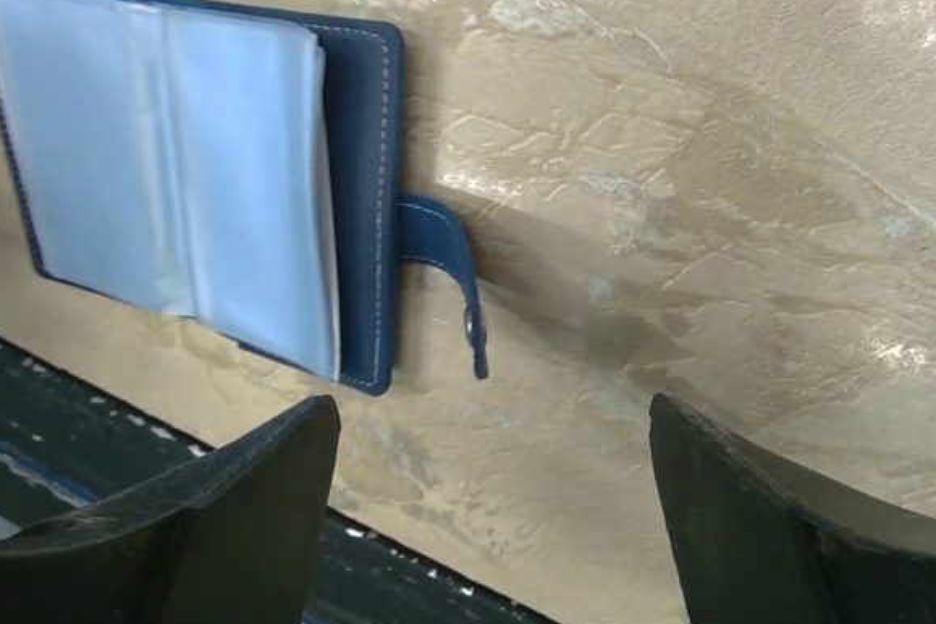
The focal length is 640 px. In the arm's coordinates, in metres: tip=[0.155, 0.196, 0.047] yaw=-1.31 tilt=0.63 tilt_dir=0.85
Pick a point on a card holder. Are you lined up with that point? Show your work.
Card holder: pixel (206, 147)
Going straight down, the gripper lands at: (541, 356)
Gap right in the image ≈ -0.094 m
Gap up in the image ≈ 0.056 m
Image right, in the arm's axes = (cos(yaw), sin(yaw)) = (cos(-1.31), sin(-1.31)) = (0.258, -0.966)
Image up, in the arm's axes = (-sin(yaw), cos(yaw)) = (0.966, 0.258)
Move = gap right × image right + gap up × image up = -0.094 × (0.258, -0.966) + 0.056 × (0.966, 0.258) = (0.030, 0.105) m
Goal = tip + move = (0.155, 0.196) + (0.030, 0.105) = (0.185, 0.301) m
Length of the move = √(0.030² + 0.105²) = 0.109 m
Lined up (within 0.02 m)? 0.109 ≥ 0.02, so no
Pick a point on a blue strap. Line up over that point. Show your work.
Blue strap: pixel (432, 235)
Going straight down, the gripper lands at: (541, 356)
Gap right in the image ≈ -0.029 m
Gap up in the image ≈ 0.034 m
Image right, in the arm's axes = (cos(yaw), sin(yaw)) = (cos(-1.31), sin(-1.31)) = (0.258, -0.966)
Image up, in the arm's axes = (-sin(yaw), cos(yaw)) = (0.966, 0.258)
Move = gap right × image right + gap up × image up = -0.029 × (0.258, -0.966) + 0.034 × (0.966, 0.258) = (0.025, 0.037) m
Goal = tip + move = (0.155, 0.196) + (0.025, 0.037) = (0.180, 0.233) m
Length of the move = √(0.025² + 0.037²) = 0.045 m
Lined up before the move (within 0.02 m)? 0.045 ≥ 0.02, so no
